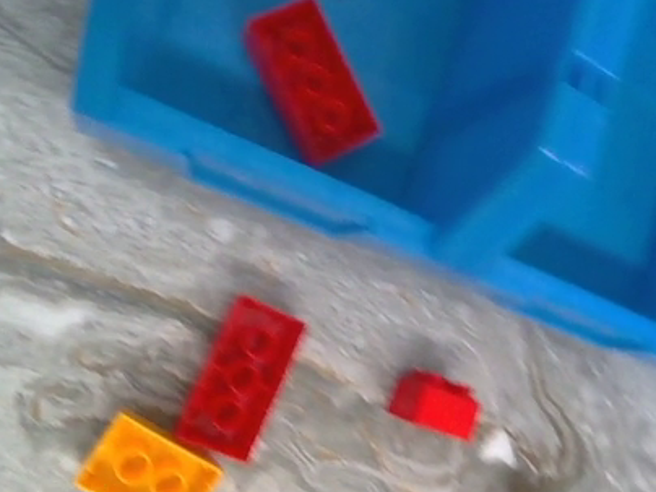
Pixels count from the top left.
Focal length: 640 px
Query: distance camera point (73, 262)
Give it in millimeters.
Result: 268 millimeters
Query: Say the depth of point (304, 130). Give it in millimeters.
Result: 278 millimeters
Query: Please report the distance between the lens and point (411, 270). Give it in millimeters.
Result: 313 millimeters
